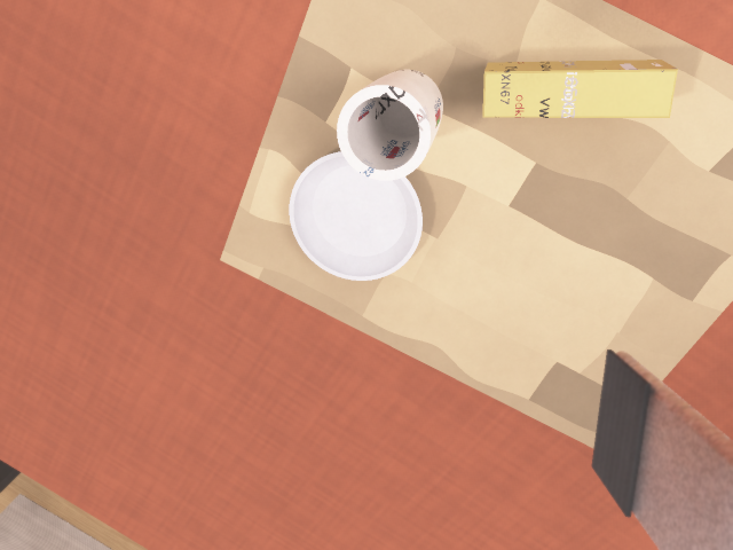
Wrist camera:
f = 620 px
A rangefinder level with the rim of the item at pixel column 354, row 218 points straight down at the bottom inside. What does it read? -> 0.4 inches
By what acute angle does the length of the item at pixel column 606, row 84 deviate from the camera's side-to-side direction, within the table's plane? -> 2°
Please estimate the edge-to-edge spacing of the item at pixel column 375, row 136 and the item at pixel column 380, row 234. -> 0.3 inches
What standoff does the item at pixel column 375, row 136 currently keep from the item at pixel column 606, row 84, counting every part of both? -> 0.8 inches
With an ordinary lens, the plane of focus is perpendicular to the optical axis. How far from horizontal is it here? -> 28°
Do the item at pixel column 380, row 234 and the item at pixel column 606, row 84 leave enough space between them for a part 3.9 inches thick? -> no
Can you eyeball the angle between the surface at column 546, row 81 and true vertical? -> 90°
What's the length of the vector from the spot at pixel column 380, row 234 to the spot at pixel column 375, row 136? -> 2.5 inches
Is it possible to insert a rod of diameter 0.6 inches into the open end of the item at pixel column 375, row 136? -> yes
